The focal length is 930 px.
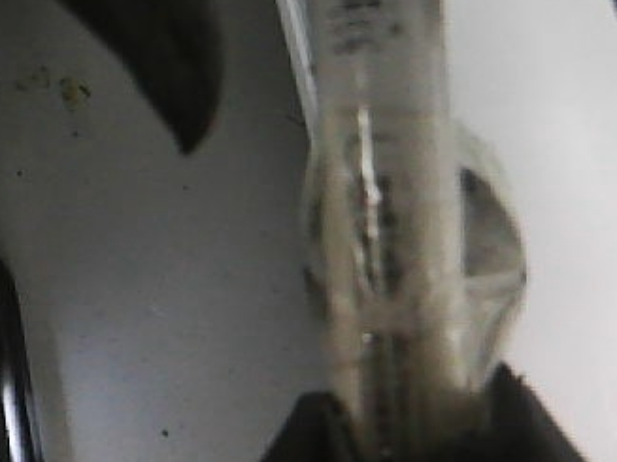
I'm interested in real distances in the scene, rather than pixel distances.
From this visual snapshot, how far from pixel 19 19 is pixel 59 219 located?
231mm

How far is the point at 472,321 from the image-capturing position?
0.108 metres

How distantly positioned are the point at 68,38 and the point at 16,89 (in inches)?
3.20

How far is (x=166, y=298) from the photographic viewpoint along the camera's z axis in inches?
40.07

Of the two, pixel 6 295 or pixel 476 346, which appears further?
pixel 6 295

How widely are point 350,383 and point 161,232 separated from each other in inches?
37.10

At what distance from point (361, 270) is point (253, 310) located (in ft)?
3.054

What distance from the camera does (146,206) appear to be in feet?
3.402

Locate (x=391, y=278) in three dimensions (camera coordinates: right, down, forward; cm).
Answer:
(0.9, 0.5, 10.1)

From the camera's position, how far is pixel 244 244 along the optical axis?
104.2cm

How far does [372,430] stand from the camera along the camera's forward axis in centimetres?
10.0

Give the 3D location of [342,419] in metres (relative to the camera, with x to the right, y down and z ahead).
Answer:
(0.004, 0.021, 0.105)

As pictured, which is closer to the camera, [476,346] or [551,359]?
[476,346]

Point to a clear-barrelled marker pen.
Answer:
[374, 59]

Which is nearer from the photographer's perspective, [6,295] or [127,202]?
[6,295]

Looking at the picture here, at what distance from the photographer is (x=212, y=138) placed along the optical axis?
1.065 metres

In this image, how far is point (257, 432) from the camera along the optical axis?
998 millimetres

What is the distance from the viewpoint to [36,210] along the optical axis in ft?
3.348
